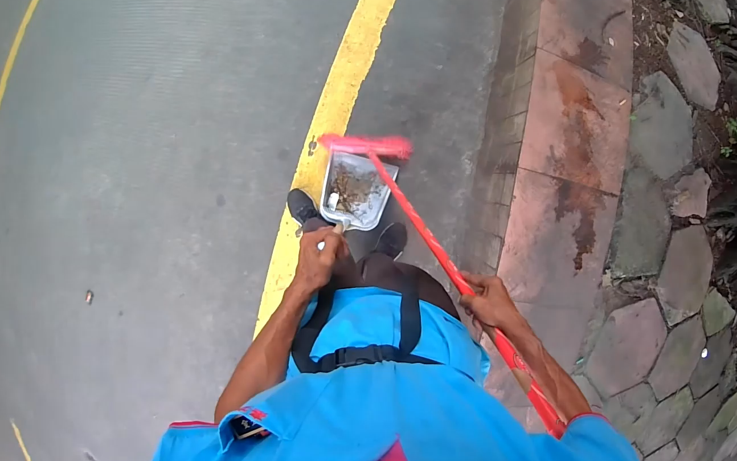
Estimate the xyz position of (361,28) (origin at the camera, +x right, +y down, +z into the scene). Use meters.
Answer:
(-0.033, -0.823, 1.263)

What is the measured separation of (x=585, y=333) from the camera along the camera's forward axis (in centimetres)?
101.1

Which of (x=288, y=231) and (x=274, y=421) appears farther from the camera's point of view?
(x=288, y=231)

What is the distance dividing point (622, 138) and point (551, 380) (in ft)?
3.071

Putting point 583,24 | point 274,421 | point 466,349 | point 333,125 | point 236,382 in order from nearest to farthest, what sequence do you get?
point 274,421 → point 236,382 → point 466,349 → point 583,24 → point 333,125

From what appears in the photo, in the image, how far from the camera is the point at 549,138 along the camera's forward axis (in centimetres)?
91.9

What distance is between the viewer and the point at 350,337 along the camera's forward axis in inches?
18.45

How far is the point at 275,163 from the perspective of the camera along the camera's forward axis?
1331 millimetres

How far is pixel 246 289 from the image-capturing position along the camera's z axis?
4.651 ft

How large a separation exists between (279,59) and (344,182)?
58.2cm

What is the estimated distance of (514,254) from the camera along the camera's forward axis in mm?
970

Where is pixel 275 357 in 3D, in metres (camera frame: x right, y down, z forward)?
(-0.130, 0.175, 0.455)

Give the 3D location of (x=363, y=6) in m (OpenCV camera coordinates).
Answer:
(-0.031, -0.940, 1.255)

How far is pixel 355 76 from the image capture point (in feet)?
4.221

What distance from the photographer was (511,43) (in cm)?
109.1

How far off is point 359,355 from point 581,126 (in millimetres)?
964

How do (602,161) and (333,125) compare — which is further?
(333,125)

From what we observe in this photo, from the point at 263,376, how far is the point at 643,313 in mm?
1310

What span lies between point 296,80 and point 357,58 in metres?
0.254

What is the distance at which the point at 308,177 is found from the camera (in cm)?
135.8

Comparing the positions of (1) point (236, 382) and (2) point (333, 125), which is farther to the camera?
(2) point (333, 125)

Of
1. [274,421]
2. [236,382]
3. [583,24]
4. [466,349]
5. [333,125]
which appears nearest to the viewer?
[274,421]

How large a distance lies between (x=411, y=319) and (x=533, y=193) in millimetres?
647
